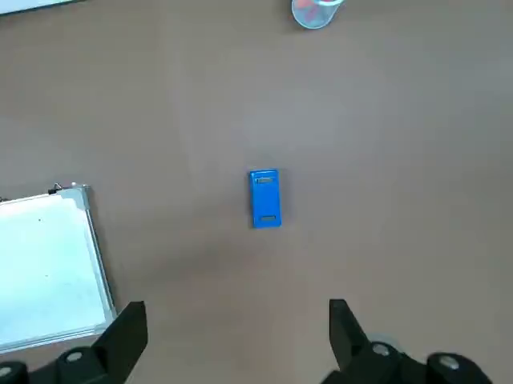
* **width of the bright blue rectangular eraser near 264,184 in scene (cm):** 5.1
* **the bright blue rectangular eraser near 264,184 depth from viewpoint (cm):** 56.7
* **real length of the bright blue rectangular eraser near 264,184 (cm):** 10.6
